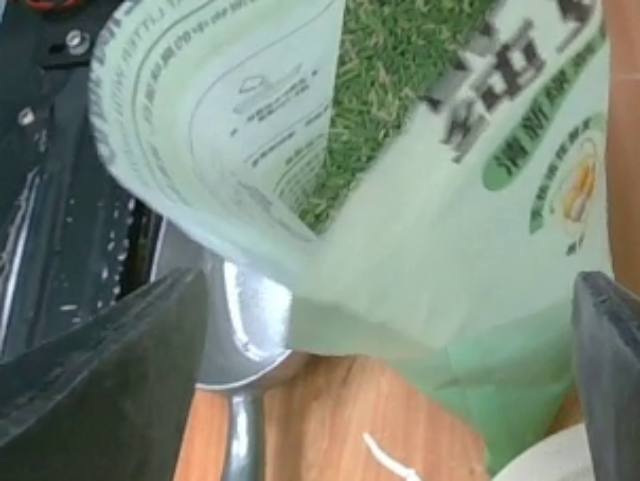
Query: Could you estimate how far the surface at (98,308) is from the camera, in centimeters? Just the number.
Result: 43.1
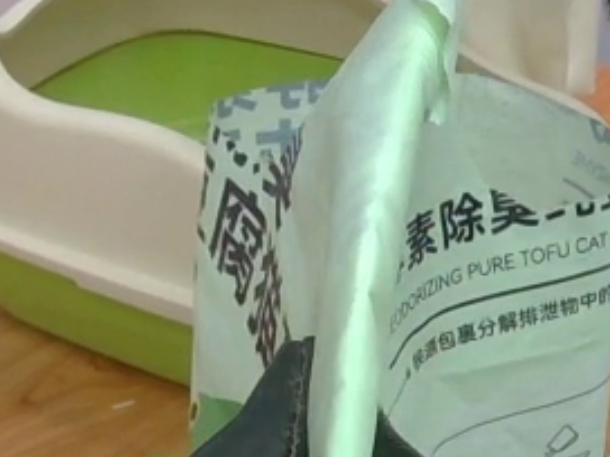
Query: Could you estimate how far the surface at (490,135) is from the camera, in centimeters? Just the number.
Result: 22.1
